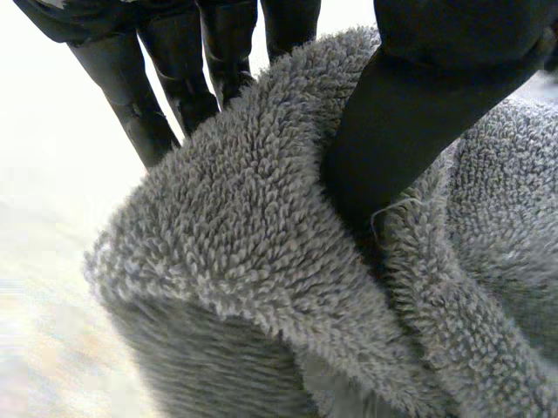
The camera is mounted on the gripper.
I'd like the distance from the camera to pixel <140, 393>. I need it in centimetres. Digits only.
Answer: 49.7
Determine whether pixel <57, 279> is positioned at a distance of less than 30 cm from the camera. Write 1 for yes and 0 for no.
Answer: 0
What's the camera's distance to pixel <68, 70> in centimetres? Digits only.
Answer: 62.5
What depth does the camera see pixel <10, 335> at in centimetres? Digits only.
Answer: 48.4
